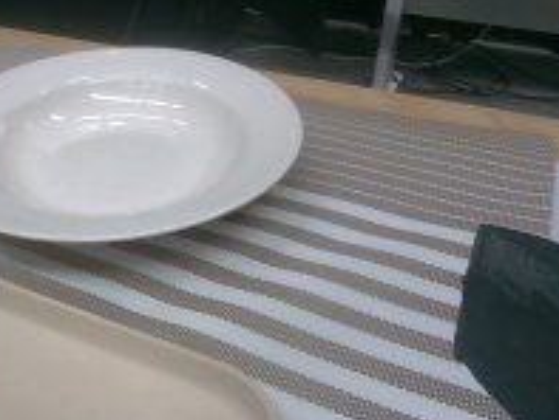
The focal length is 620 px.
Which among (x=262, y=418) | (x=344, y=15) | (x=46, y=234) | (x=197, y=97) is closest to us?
(x=262, y=418)

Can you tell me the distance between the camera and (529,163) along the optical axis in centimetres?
40.2

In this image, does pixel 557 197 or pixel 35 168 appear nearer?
pixel 35 168

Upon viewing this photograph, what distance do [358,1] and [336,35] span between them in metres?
0.134

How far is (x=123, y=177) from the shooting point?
348mm

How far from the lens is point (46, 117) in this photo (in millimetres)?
382

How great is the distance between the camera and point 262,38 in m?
2.187

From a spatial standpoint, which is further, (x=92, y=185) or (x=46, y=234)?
(x=92, y=185)

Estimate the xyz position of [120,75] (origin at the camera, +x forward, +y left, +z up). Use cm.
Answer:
(41.0, 10.8, 9.2)

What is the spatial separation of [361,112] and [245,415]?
29.5 centimetres

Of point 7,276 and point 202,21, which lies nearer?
point 7,276

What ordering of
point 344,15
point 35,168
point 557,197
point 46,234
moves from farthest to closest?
1. point 344,15
2. point 557,197
3. point 35,168
4. point 46,234

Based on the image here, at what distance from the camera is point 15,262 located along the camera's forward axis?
11.54 inches

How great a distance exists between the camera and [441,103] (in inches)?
20.02

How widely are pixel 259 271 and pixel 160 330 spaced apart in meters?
0.061

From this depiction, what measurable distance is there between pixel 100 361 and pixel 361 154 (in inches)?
8.58

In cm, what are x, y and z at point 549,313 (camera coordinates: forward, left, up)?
(8.2, -3.2, -1.3)

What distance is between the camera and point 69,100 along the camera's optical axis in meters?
0.395

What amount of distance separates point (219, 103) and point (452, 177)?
0.473ft

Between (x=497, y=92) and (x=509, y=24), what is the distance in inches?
12.25

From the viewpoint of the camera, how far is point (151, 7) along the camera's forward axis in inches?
63.87

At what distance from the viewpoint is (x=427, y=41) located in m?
2.177

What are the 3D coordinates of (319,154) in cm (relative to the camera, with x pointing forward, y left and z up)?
(39.6, -2.3, 3.4)
